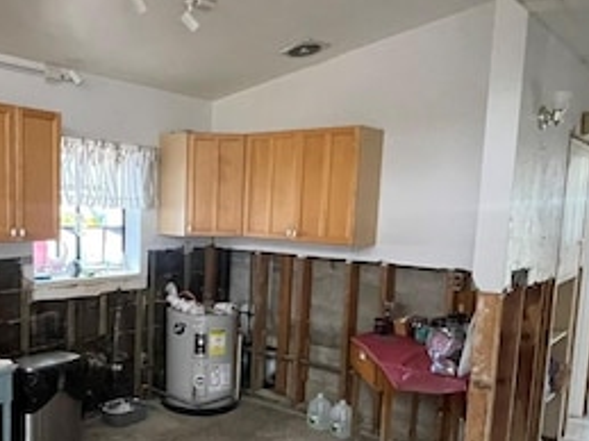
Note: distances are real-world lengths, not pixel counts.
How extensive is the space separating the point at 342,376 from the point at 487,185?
2154mm

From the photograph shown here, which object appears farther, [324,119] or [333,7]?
[324,119]

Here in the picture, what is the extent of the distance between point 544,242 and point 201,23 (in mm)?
2575

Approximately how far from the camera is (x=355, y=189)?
4.38 m

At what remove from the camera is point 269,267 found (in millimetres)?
5254

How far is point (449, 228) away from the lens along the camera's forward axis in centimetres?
441

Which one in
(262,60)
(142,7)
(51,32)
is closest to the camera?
(142,7)

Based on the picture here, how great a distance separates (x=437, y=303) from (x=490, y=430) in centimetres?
119

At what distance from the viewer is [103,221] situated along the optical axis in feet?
15.4

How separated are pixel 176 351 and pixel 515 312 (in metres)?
2.65

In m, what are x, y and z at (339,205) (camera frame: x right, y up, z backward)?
(0.29, 0.08, -4.41)

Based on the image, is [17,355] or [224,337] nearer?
[17,355]

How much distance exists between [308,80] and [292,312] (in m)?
1.95

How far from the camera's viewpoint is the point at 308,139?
15.0 feet

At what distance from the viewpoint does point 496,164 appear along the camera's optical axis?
334 cm

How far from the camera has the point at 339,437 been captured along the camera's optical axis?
452 cm

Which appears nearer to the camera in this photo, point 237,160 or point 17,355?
point 17,355

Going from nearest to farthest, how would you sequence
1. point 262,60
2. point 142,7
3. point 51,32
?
point 142,7 < point 51,32 < point 262,60

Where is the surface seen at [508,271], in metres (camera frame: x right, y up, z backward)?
(1.09, -0.30, -3.31)

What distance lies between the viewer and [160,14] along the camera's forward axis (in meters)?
3.55

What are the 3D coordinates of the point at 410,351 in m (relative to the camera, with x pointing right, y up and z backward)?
(0.71, -0.88, -3.89)

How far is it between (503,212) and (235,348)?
8.48 feet

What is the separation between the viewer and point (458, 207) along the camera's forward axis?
172 inches
